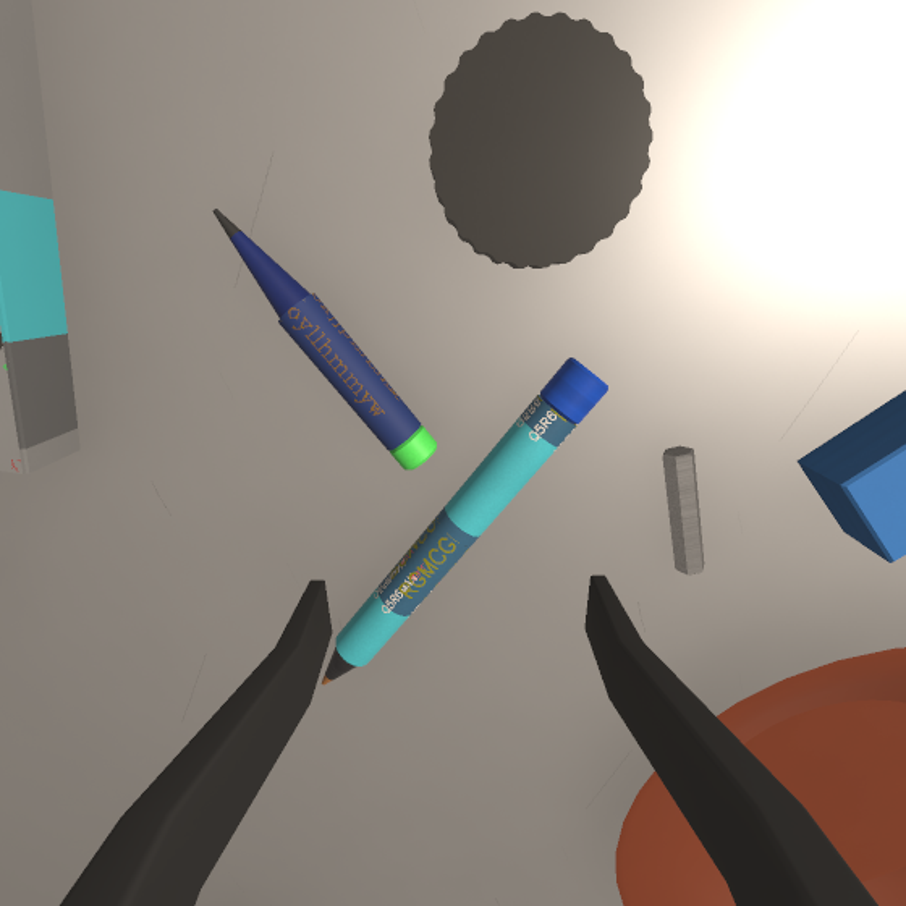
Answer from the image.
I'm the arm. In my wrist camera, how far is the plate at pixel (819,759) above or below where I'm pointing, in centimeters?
Nudge it 8.2 cm down.

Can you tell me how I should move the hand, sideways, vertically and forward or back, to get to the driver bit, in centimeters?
7.0 cm to the right, 2.7 cm up and 1.2 cm forward to reach the driver bit.

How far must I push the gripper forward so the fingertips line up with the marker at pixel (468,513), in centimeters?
About 0.7 cm.

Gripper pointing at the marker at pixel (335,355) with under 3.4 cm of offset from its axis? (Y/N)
N.

